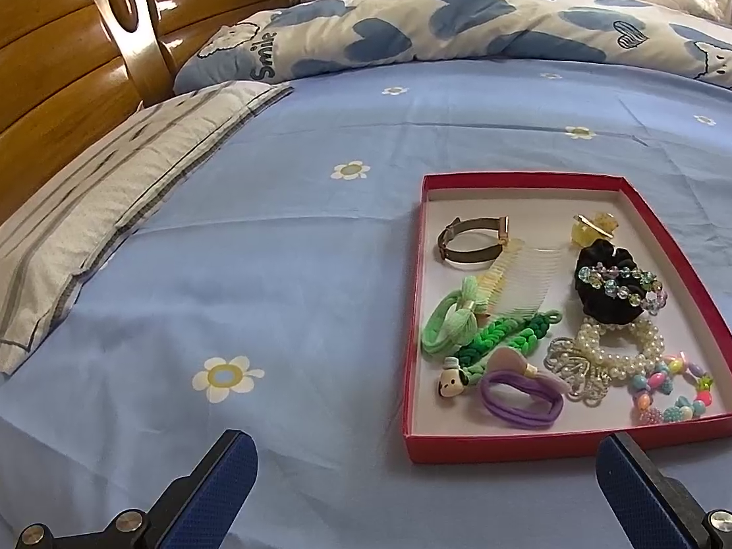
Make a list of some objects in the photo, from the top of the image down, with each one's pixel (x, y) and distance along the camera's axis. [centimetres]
yellow hair claw clip: [585, 231]; 31.8 cm
brown wristwatch: [487, 254]; 31.1 cm
clear plastic hair comb: [518, 281]; 30.3 cm
black scrunchie: [604, 309]; 24.5 cm
green braided hair tie: [452, 323]; 23.8 cm
pearl bracelet: [589, 370]; 23.5 cm
green braided hair tie: [462, 371]; 22.6 cm
purple hair tie: [537, 387]; 21.2 cm
colorful bead bracelet: [642, 387]; 22.0 cm

